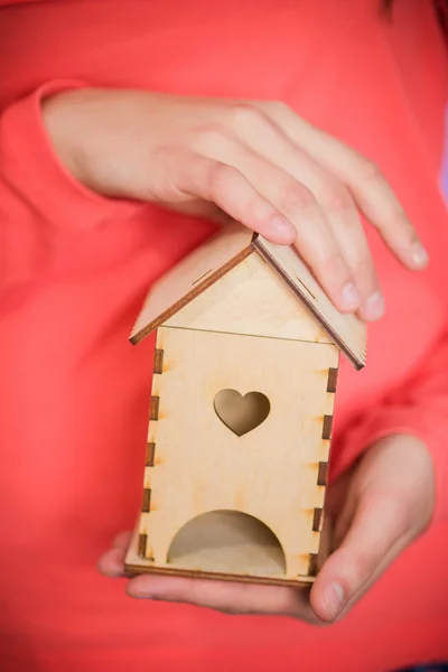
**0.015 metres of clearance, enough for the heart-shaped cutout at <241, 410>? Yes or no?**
no

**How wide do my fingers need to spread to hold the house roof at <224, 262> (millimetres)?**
89 millimetres

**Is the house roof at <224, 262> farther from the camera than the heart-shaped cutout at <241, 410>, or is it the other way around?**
the heart-shaped cutout

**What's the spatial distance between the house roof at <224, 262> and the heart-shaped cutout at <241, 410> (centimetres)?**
10 centimetres

